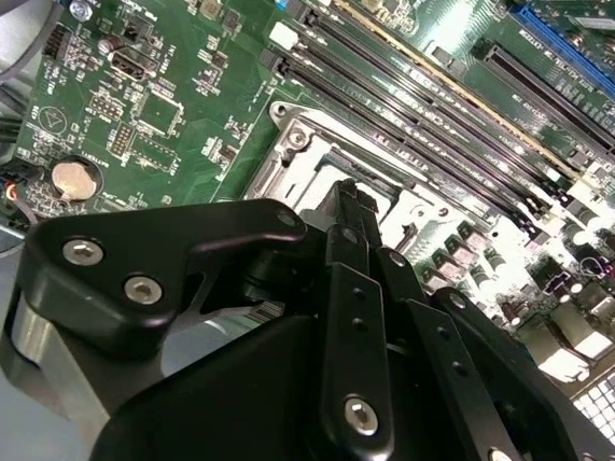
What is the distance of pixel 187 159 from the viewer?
0.20m

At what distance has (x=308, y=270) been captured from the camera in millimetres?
116

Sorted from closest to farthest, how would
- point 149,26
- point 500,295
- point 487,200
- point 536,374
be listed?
point 536,374, point 149,26, point 487,200, point 500,295

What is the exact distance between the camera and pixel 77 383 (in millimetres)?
68

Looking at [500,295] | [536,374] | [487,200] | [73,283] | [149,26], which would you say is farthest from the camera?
[500,295]

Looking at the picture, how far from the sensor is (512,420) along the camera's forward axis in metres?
0.09

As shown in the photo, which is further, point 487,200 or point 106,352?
point 487,200

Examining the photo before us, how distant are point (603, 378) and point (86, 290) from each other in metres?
0.25

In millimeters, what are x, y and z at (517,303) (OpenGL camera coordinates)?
(120, -42, -241)

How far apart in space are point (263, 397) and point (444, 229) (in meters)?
0.17

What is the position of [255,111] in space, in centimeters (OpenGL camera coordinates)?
(-2.3, 5.3, -18.9)

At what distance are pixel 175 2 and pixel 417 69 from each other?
0.10 m

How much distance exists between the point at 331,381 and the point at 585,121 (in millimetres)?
177

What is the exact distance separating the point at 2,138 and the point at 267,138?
0.13 meters

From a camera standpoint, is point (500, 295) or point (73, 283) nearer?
point (73, 283)

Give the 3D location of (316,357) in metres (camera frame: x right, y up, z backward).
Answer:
(0.002, -0.023, -0.077)

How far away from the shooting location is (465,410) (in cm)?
7.3

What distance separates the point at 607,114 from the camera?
18.8 centimetres

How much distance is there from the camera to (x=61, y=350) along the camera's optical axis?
0.229ft

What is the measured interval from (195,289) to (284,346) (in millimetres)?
27

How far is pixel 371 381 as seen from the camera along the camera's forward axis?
0.236 ft

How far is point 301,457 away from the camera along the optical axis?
62 mm

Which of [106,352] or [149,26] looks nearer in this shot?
[106,352]
